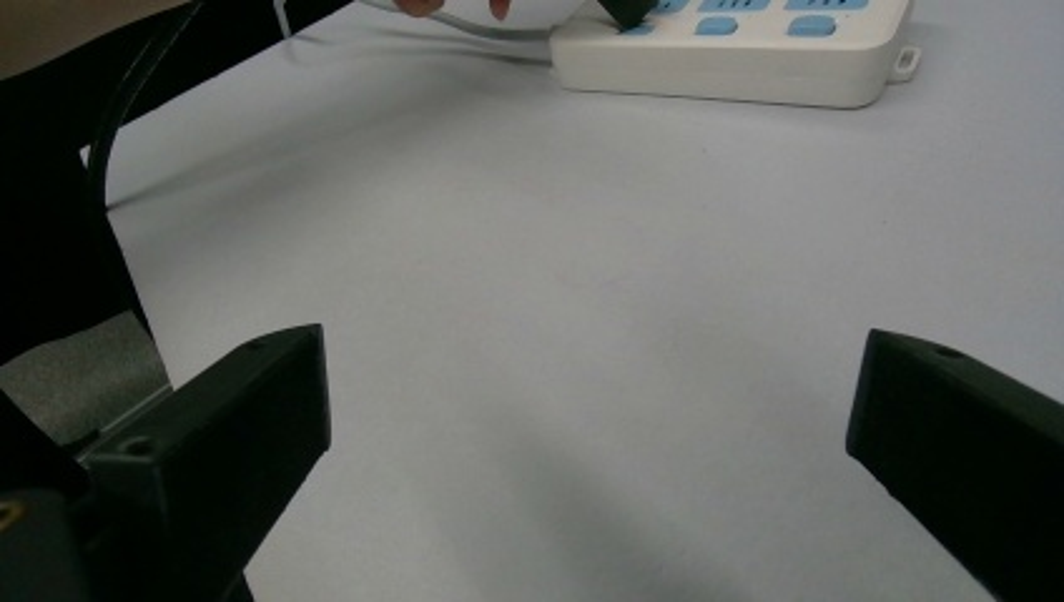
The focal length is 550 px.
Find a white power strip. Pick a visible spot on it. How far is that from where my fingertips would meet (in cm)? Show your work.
Where the fingertips would meet: pixel (574, 332), depth ~ 11.2 cm
White power strip: pixel (814, 53), depth ~ 22.8 cm
Ahead = object depth - fingertip depth = 22.8 - 11.2 = 11.6 cm
Right of the fingertips ~ 11.1 cm
Down from the fingertips ~ -11.1 cm
Straight-line distance = sqrt(ahead**2 + right**2 + down**2) = sqrt(11.6**2 + 11.1**2 + (-11.1)**2) = 19.5 cm
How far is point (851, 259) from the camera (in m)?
0.187
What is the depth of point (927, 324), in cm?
16.4
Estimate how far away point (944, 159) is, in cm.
20.3
